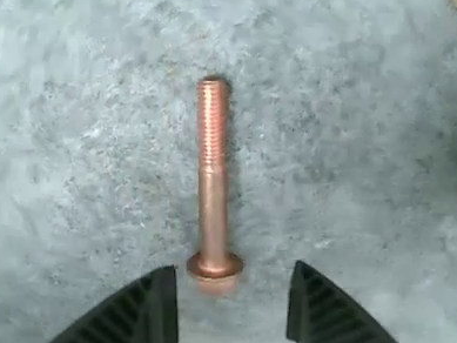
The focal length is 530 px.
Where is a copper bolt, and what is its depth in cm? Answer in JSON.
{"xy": [212, 180], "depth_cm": 17.9}
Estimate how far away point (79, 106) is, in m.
0.173
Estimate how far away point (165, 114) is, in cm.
17.4
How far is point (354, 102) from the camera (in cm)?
17.3
